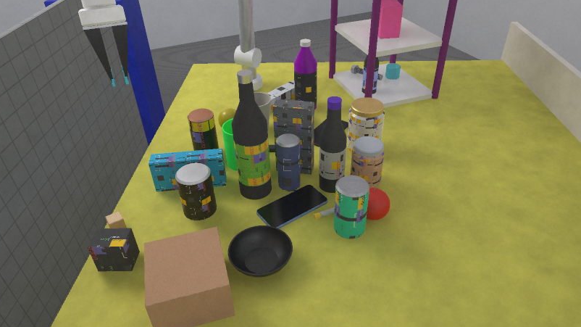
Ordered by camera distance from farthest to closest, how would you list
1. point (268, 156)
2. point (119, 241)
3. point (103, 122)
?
1. point (103, 122)
2. point (268, 156)
3. point (119, 241)

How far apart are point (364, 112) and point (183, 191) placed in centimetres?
46.9

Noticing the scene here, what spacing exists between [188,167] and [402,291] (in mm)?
496

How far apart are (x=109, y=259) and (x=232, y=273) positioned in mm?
234

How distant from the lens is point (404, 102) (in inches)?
51.86

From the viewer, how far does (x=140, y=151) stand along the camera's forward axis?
5.875 ft

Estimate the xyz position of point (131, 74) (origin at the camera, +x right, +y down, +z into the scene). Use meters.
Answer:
(-0.947, -0.531, 2.481)

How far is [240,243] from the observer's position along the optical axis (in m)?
0.840

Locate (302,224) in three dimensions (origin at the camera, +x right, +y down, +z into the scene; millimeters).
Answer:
(26, 132, 905)

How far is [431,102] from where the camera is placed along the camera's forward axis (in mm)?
1321

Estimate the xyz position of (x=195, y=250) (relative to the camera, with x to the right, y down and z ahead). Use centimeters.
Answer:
(-16.7, 15.4, 74.1)

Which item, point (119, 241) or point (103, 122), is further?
point (103, 122)

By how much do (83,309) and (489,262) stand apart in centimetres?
75.9

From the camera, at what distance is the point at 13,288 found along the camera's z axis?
1020mm

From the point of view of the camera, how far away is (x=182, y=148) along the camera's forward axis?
1153mm

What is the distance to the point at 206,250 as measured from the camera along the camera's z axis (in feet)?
2.430

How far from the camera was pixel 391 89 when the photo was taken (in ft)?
4.484

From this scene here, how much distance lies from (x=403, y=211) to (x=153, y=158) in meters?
0.583

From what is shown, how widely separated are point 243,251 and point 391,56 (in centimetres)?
99.8

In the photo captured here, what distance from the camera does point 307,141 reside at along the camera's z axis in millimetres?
984

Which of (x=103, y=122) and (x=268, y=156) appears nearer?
(x=268, y=156)

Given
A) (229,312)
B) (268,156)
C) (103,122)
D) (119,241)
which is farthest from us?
(103,122)
